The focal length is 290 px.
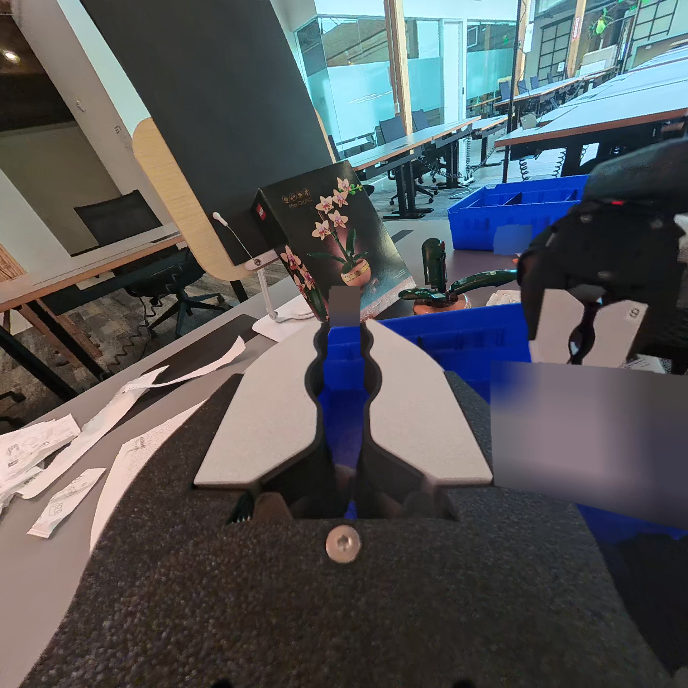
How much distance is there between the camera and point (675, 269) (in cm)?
19.2

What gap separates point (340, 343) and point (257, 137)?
0.38 meters

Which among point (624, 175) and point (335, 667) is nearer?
point (335, 667)

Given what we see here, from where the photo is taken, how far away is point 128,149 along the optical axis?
3831mm

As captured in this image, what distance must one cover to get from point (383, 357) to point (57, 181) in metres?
7.52

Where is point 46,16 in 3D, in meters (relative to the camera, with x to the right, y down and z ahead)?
(-3.331, -3.660, 3.227)

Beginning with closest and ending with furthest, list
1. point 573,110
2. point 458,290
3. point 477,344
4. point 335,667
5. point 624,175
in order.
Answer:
point 335,667
point 624,175
point 477,344
point 458,290
point 573,110

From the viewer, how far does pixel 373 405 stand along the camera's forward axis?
83 mm

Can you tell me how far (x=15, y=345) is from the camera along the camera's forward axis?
1138mm

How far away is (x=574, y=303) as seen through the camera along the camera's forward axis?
0.694ft

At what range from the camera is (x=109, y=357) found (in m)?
2.27

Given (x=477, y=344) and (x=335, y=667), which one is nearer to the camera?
(x=335, y=667)

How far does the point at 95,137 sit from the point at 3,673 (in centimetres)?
629.9

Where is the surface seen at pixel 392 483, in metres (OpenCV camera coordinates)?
(0.012, 0.034, 0.071)

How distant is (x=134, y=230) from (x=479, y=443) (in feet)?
9.28

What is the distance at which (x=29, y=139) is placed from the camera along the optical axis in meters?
4.67

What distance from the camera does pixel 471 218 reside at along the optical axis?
2.174 ft

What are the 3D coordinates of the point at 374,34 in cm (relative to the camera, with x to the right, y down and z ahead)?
(52.5, -523.5, 489.0)

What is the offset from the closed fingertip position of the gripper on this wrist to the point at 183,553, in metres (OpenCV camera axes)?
(-0.027, 0.044, -0.095)

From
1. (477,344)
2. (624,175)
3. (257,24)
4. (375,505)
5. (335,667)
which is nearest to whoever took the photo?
(335,667)

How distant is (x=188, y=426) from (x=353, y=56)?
6728mm

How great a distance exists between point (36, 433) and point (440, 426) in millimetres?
688

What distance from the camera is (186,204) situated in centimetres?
42.3

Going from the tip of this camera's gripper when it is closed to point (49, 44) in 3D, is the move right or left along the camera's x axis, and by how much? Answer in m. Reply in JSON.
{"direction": "left", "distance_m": 3.639}

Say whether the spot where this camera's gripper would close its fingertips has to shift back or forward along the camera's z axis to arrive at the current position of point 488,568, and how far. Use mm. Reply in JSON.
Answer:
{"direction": "back", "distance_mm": 98}

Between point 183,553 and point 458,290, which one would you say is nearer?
point 183,553

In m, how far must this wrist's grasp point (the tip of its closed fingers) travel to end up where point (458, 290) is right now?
0.30
